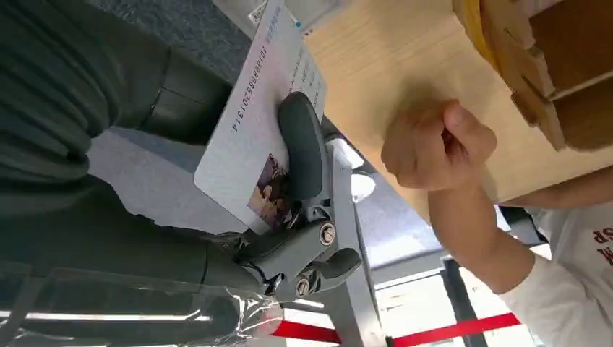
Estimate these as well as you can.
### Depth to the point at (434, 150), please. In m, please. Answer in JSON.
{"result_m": 0.273}

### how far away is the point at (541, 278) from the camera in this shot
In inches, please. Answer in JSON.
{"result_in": 19.4}

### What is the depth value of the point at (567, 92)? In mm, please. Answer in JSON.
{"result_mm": 140}

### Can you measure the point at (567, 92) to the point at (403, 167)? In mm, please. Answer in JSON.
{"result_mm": 167}

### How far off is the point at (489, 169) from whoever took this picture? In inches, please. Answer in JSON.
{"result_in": 17.2}

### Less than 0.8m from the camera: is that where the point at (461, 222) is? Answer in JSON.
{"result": true}

